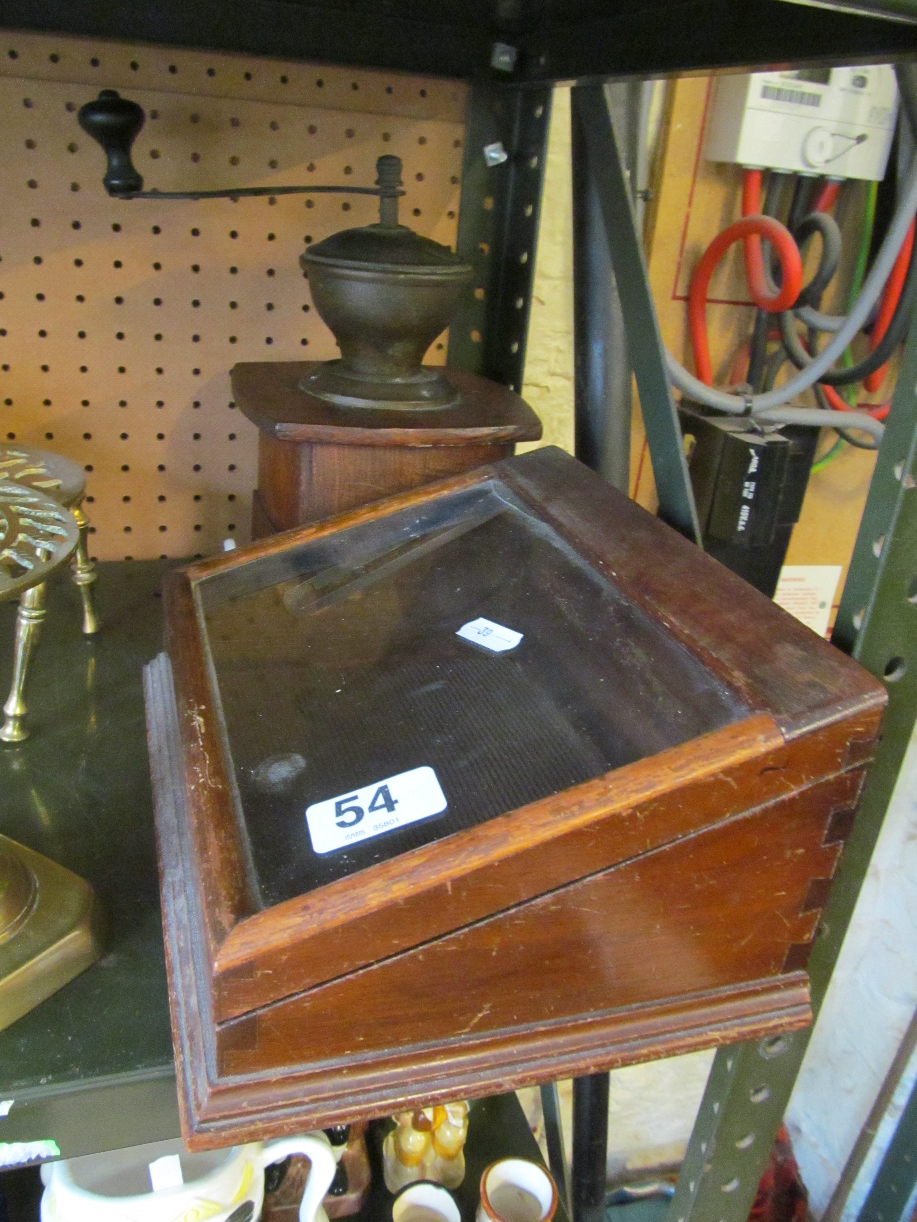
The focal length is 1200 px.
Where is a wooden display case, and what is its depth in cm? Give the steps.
Pixel: (531, 829)
Opposite edges: (164, 914), (867, 676)
Span in pixels = sqrt((867 - 164)**2 + (914 - 676)**2) = 742 px
Actual span ~ 28.9 cm
Distance from the camera = focal length * actual span / span in pixels = 1200 * 28.9 / 742 = 46.7 cm
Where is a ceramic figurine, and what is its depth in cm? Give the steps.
Pixel: (427, 1146)
Opposite edges: (385, 1182), (467, 1112)
Span in pixels = sqrt((467 - 385)**2 + (1182 - 1112)**2) = 108 px
Actual span ~ 6.5 cm
Distance from the camera = focal length * actual span / span in pixels = 1200 * 6.5 / 108 = 72.2 cm
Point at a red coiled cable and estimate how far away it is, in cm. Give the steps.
Pixel: (762, 298)
Opposite edges: (696, 372), (781, 225)
Span in pixels = sqrt((781 - 696)**2 + (372 - 225)**2) = 170 px
Actual span ~ 10.9 cm
Distance from the camera = focal length * actual span / span in pixels = 1200 * 10.9 / 170 = 76.9 cm
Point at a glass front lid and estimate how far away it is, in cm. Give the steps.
Pixel: (432, 682)
Opposite edges: (226, 721), (671, 638)
Span in pixels = sqrt((671 - 226)**2 + (721 - 638)**2) = 453 px
Actual span ~ 19.3 cm
Distance from the camera = focal length * actual span / span in pixels = 1200 * 19.3 / 453 = 51.1 cm
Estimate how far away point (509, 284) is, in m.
0.76
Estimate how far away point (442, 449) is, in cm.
62.7
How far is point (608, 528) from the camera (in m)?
0.56
